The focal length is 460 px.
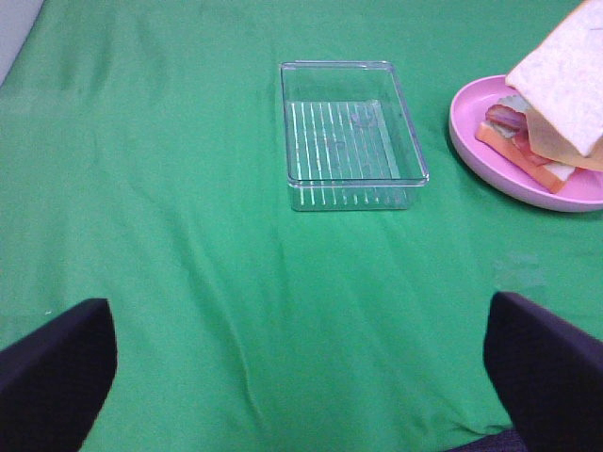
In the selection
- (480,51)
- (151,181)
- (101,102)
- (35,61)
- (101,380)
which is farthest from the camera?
(480,51)

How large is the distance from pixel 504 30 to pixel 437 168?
13.23 inches

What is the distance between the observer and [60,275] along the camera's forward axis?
0.399m

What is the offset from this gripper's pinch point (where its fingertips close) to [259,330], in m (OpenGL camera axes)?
(-0.033, -0.071, -0.258)

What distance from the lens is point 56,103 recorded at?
1.768ft

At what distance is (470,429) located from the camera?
342 mm

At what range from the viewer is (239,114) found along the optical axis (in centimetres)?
54.9

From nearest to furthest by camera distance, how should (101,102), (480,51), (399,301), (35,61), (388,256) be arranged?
(399,301) < (388,256) < (101,102) < (35,61) < (480,51)

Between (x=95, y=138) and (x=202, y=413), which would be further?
(x=95, y=138)

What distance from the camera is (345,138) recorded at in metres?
0.533

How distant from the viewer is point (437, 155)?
525 mm

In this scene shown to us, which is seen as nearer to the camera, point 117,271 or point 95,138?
point 117,271

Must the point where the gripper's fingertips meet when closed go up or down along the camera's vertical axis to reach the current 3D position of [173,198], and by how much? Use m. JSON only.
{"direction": "up", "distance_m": 0.038}

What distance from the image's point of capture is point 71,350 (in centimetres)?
9.8

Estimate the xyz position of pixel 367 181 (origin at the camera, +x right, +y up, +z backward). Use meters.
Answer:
(0.064, 0.022, -0.435)

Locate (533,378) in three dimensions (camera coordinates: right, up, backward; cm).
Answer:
(5.0, -3.7, -10.1)

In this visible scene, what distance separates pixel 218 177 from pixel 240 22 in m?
0.305

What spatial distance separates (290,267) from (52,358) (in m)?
0.331

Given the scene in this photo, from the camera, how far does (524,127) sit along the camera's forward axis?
516 millimetres

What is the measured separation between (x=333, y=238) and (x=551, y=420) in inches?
13.73

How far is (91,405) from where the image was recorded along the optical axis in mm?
107

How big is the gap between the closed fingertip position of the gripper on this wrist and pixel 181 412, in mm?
260

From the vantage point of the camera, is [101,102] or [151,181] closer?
[151,181]

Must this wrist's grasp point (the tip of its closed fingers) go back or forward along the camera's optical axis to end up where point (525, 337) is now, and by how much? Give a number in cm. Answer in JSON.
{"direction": "back", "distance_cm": 1.8}

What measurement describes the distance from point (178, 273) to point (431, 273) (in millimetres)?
227

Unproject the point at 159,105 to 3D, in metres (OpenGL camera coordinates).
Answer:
(-0.165, 0.117, -0.549)

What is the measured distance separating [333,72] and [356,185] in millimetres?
186
